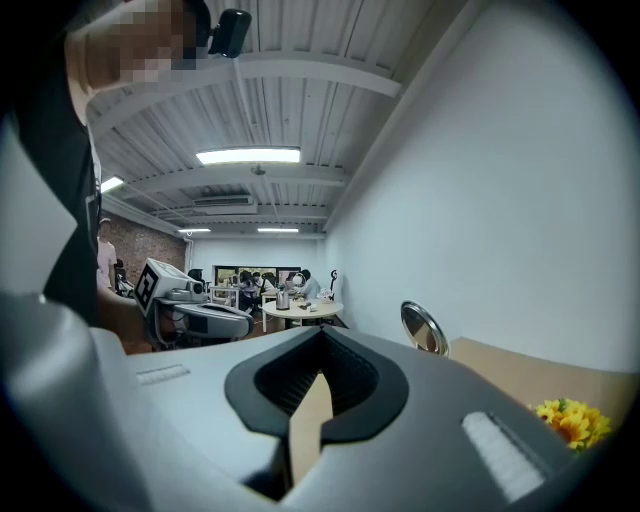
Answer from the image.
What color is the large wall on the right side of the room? The wall is white.
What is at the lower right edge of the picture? Yellow flowers
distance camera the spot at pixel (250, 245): 13.8ft.
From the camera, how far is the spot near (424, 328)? 0.7ft.
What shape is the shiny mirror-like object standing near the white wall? It is round, appearing as an oval from this angle.
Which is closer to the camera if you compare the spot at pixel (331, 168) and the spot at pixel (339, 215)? The spot at pixel (331, 168).
